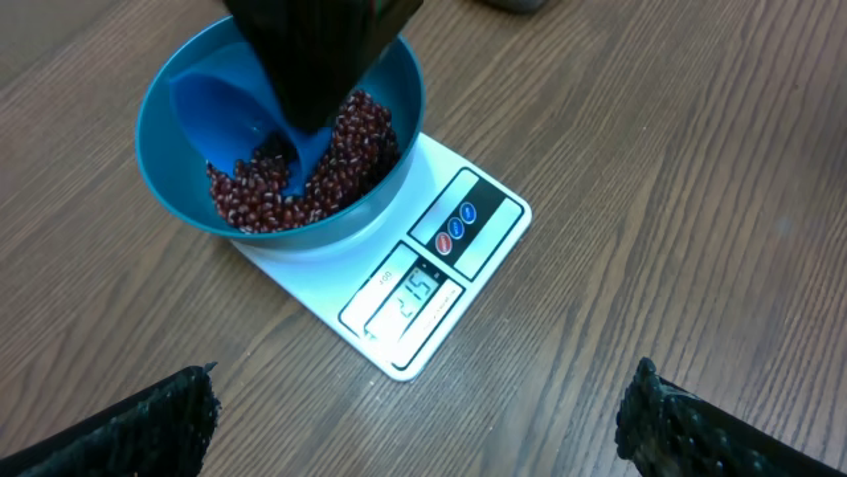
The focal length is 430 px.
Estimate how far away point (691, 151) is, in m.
0.332
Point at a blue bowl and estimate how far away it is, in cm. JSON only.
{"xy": [172, 163], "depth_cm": 25.8}
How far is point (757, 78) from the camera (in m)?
0.356
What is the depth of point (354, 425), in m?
0.268
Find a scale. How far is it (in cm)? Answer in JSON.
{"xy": [389, 284], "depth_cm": 28.3}
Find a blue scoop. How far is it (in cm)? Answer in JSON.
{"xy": [225, 104], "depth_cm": 25.1}
